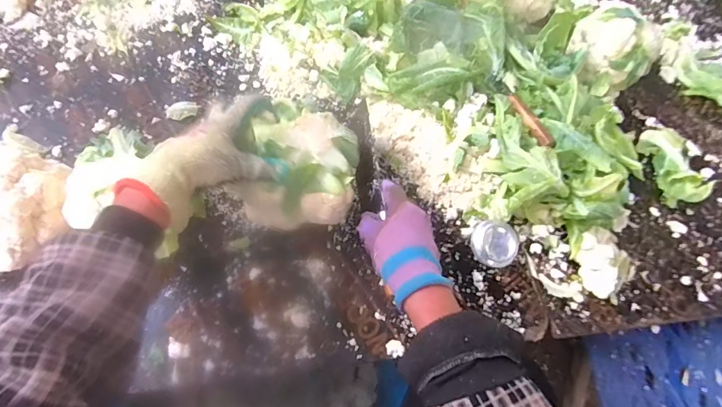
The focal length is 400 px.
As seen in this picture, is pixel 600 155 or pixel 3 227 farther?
pixel 600 155

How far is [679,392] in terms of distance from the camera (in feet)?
2.088

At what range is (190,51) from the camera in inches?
27.46

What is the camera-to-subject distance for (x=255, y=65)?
27.37 inches

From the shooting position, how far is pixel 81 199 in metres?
0.435

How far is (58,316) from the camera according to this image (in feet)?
0.900

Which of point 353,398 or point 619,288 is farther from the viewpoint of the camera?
point 353,398

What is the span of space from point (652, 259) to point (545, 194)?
19.3 cm

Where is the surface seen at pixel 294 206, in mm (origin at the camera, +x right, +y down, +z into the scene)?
(-80, 4, 476)

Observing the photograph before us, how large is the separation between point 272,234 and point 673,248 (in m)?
0.593

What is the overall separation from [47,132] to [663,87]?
1086 mm

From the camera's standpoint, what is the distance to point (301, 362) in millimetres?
491

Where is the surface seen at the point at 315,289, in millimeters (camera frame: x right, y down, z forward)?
(-61, 113, 531)

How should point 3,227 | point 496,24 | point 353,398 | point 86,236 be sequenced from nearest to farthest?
point 86,236 < point 3,227 < point 496,24 < point 353,398

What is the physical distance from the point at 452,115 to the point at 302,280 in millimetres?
334

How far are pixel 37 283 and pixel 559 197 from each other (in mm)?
606

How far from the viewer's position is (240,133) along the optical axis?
0.445m

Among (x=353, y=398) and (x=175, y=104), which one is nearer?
(x=175, y=104)

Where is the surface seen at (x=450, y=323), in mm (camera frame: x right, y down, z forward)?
(81, 111, 385)

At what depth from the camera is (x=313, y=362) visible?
19.43 inches

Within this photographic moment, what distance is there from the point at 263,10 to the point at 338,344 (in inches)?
24.60

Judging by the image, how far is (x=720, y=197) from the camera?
699mm

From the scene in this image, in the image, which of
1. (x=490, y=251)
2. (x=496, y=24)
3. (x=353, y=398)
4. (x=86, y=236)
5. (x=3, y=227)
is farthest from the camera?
(x=353, y=398)
